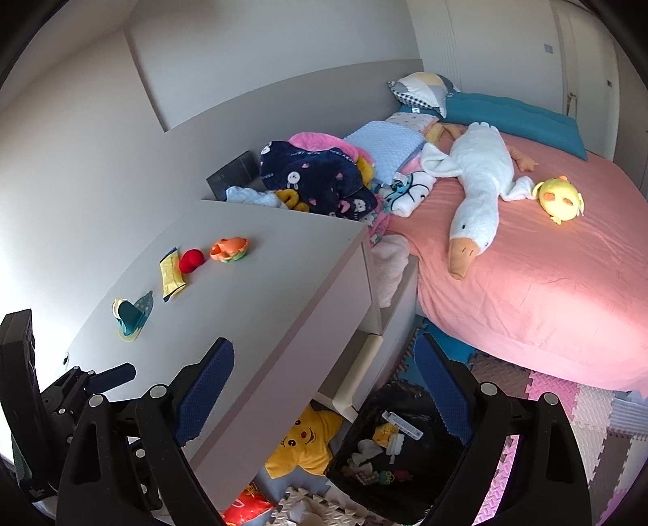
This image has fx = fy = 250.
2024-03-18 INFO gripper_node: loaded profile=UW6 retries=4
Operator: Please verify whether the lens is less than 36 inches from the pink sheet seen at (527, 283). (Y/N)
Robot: Y
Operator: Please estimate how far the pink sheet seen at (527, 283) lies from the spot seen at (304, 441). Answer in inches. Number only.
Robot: 33.8
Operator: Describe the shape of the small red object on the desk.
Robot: Round, like a ball
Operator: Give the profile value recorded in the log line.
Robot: UW6
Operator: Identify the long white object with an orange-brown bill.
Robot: It is a plush goose.
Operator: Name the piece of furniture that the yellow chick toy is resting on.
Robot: The bed
